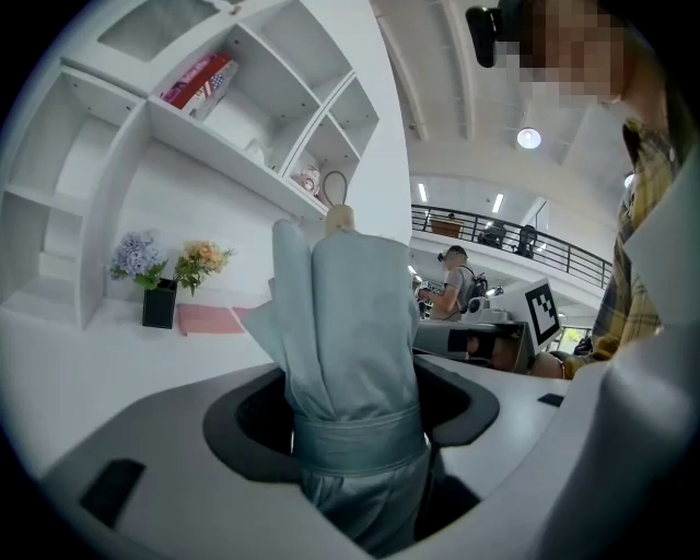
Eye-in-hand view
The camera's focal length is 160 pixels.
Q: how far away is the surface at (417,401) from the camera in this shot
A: 77 mm
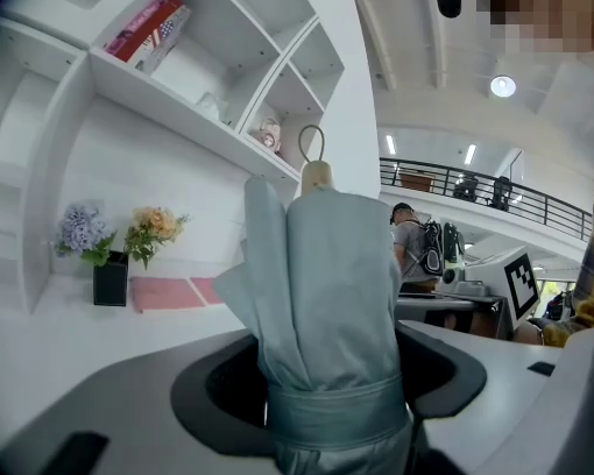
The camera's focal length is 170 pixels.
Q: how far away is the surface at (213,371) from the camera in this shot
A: 58 mm
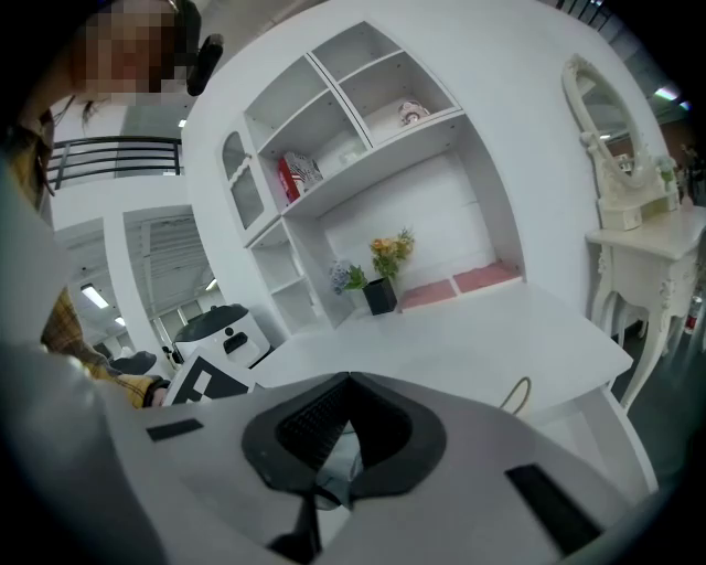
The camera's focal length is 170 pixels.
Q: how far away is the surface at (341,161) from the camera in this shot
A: 480 mm
